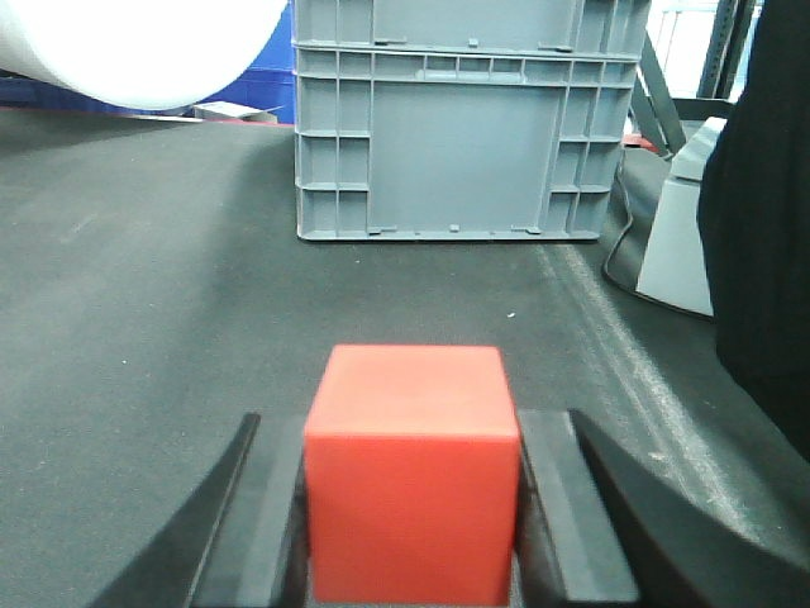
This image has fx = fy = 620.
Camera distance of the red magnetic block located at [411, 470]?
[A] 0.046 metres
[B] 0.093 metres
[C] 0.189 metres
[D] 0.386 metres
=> B
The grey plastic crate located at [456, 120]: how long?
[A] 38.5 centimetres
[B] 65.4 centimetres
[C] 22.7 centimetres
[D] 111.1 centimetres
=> A
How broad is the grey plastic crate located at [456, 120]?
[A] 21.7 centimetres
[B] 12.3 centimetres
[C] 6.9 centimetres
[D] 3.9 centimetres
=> A
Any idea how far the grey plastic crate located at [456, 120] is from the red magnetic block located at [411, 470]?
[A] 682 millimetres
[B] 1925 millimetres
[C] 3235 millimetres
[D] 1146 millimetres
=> A
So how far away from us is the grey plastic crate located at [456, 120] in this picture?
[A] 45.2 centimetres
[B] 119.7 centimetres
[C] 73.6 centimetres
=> C
